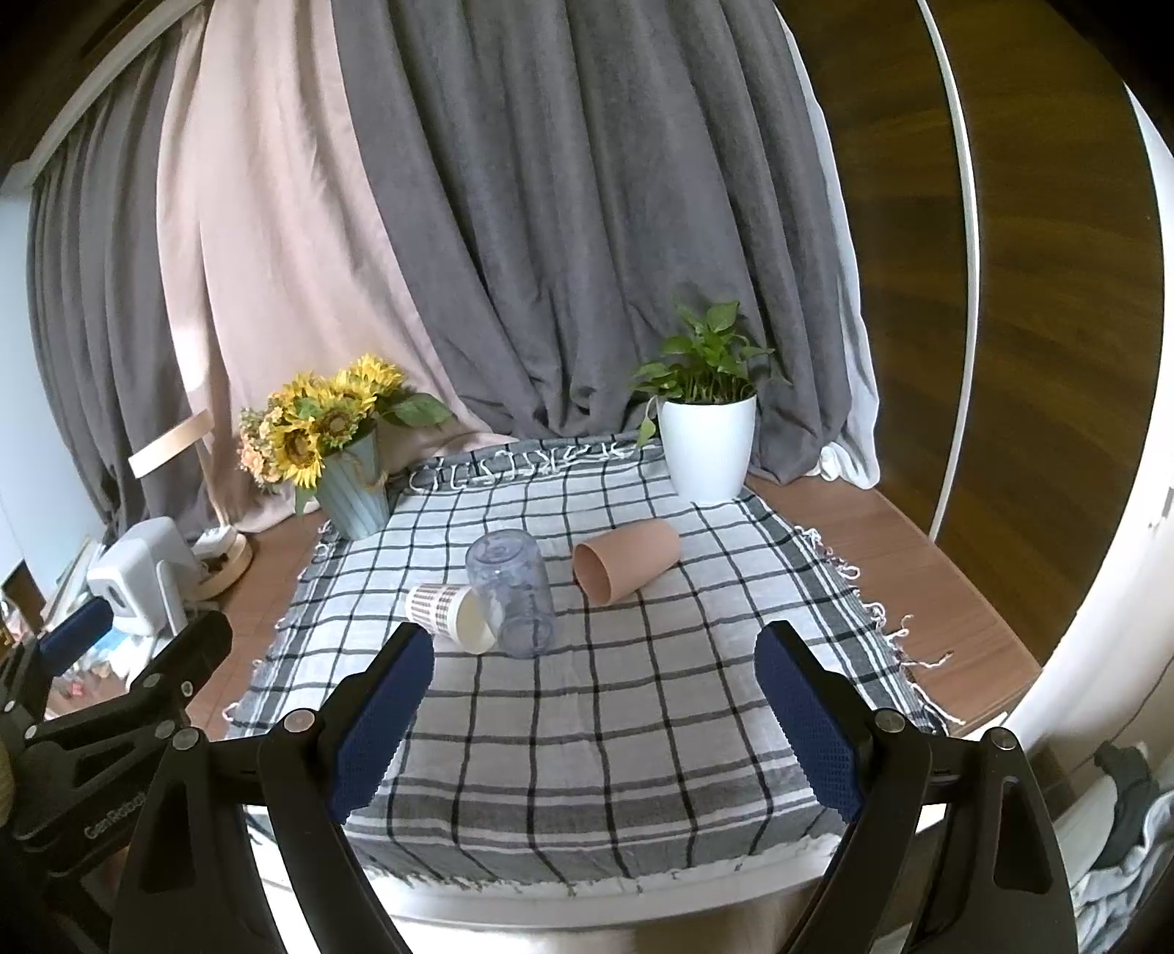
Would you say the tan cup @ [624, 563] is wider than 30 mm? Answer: yes
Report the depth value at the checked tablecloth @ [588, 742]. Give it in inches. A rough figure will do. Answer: Somewhere near 13 in.
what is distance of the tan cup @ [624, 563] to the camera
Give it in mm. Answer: Looks like 459 mm.
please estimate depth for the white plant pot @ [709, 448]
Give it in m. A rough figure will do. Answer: Around 0.58 m.
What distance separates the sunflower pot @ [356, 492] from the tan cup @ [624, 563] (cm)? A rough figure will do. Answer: Looks like 44 cm.
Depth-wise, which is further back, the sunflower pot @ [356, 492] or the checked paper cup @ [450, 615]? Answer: The sunflower pot, by depth.
